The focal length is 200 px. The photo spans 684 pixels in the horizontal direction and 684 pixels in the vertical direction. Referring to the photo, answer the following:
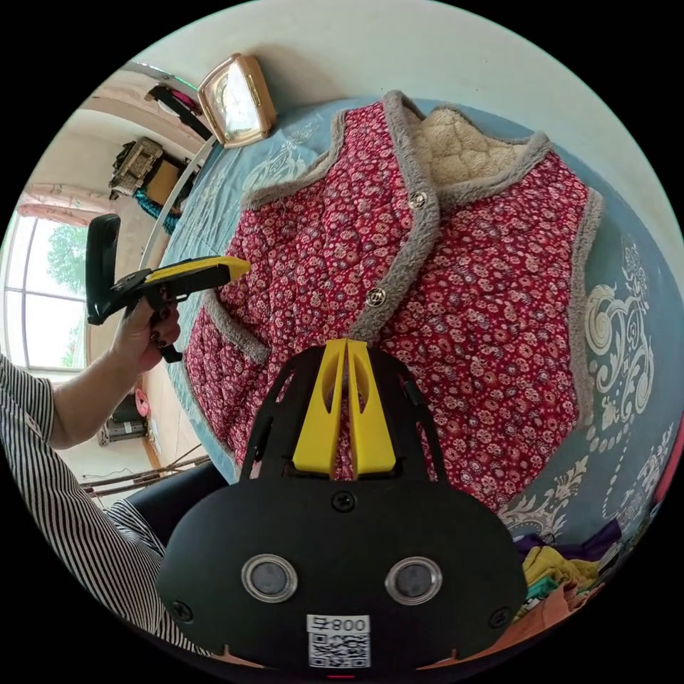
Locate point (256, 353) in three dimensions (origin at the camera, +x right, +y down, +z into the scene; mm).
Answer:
(-143, 10, 305)

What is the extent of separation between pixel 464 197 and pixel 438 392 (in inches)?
9.73

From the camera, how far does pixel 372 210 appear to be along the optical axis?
0.236 m

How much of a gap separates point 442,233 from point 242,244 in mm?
332

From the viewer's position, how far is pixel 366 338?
0.237 meters

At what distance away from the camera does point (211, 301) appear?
0.331m

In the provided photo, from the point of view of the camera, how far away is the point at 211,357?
0.336m

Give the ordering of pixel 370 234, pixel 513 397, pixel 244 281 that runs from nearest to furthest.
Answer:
pixel 513 397 → pixel 370 234 → pixel 244 281

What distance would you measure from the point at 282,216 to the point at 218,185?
57.9cm

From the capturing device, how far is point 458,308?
0.213m

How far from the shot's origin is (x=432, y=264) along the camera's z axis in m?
0.225

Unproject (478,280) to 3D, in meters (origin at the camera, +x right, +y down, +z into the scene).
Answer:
(0.158, -0.080, 0.200)

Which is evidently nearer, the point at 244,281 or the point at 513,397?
the point at 513,397

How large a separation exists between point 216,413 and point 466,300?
0.459 m

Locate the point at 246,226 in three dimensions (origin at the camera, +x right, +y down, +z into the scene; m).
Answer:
(-0.180, -0.221, 0.301)

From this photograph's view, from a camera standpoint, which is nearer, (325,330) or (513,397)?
(513,397)

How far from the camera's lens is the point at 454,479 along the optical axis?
0.189m

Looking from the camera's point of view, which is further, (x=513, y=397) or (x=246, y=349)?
(x=246, y=349)

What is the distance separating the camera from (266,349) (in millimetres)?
307

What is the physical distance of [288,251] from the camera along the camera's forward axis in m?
0.301

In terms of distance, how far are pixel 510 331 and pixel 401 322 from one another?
13.2 cm

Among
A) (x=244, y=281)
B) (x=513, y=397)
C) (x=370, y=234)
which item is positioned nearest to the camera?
(x=513, y=397)

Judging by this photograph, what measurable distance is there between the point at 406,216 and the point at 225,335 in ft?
1.110
